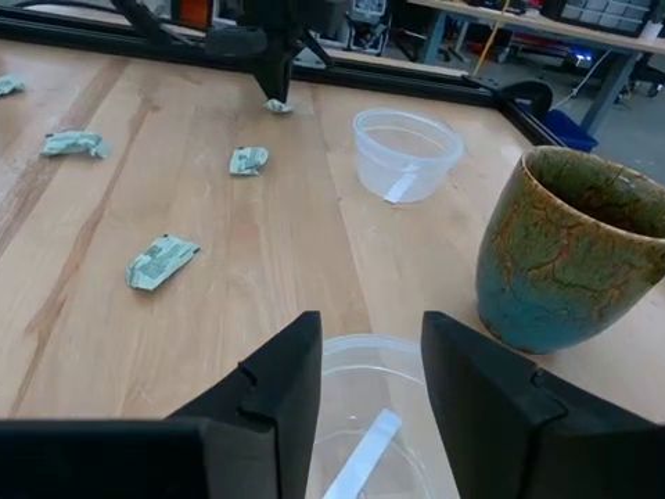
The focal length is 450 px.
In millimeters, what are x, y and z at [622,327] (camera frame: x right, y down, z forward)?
(221, 60, 343)

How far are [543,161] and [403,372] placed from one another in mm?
162

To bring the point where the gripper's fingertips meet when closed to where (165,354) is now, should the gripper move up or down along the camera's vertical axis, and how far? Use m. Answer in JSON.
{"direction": "down", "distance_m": 0.038}

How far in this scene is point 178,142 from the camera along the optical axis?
0.43 meters

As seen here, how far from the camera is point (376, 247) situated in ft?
1.18

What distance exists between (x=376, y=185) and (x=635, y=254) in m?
0.23

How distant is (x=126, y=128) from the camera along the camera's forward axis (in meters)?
0.43

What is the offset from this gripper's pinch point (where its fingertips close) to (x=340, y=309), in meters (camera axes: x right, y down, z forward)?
(-0.004, 0.021, 0.190)

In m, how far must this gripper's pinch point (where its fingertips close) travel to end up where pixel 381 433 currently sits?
0.15

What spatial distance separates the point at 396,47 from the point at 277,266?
3.31 meters

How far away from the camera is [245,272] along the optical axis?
1.011 feet

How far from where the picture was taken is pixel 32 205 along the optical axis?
0.32 m

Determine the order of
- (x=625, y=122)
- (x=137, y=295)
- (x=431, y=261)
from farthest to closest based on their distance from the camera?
1. (x=625, y=122)
2. (x=431, y=261)
3. (x=137, y=295)

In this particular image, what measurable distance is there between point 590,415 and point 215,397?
0.05 m

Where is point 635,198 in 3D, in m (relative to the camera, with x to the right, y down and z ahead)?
(0.191, -0.032, 0.286)

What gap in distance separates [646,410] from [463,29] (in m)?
3.71

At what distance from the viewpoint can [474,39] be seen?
11.696ft

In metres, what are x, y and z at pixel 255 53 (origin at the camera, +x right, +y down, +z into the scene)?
(-0.074, -0.187, 0.430)

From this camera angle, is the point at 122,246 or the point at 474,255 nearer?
the point at 122,246

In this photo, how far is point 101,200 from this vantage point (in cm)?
34.0

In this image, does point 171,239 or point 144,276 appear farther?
point 171,239

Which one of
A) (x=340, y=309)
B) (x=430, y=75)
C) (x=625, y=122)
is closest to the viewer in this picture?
(x=340, y=309)

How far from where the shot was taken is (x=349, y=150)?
48.8cm

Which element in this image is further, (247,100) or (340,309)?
(247,100)

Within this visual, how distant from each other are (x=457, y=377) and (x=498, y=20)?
235.8 cm

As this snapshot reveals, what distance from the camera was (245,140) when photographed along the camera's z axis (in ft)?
1.52

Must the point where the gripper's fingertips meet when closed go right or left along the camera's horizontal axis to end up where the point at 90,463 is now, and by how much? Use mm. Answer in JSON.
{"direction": "left", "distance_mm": 29}
